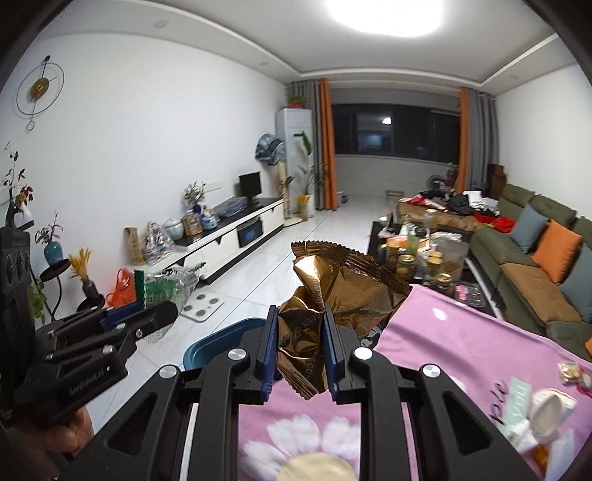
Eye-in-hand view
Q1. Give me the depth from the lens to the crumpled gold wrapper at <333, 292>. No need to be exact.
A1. 0.13 metres

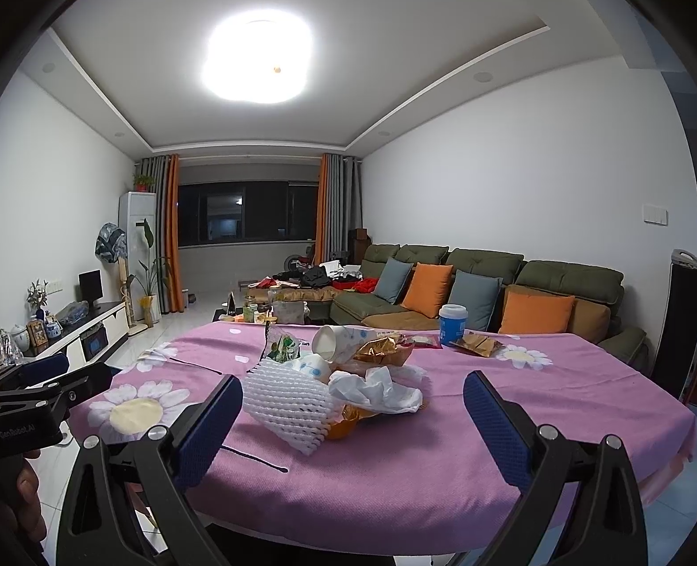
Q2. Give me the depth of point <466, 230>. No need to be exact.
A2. 2.22 metres

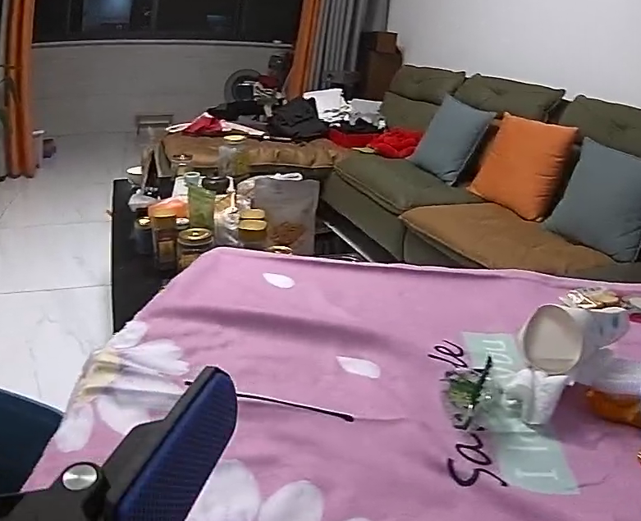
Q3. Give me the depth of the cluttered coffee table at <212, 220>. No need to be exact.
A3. 1.30 metres

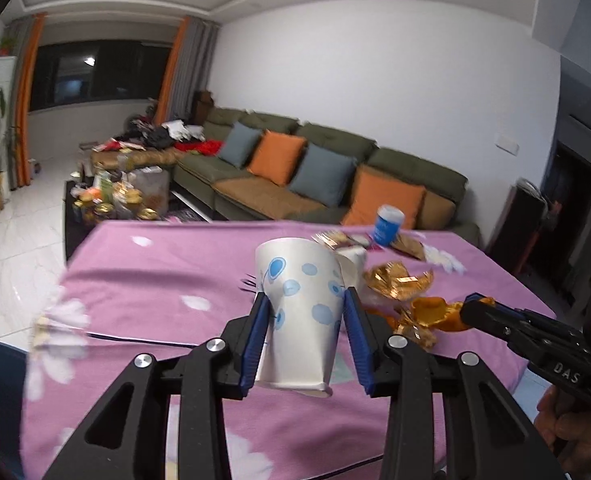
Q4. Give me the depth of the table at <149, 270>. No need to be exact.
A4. 0.26 metres

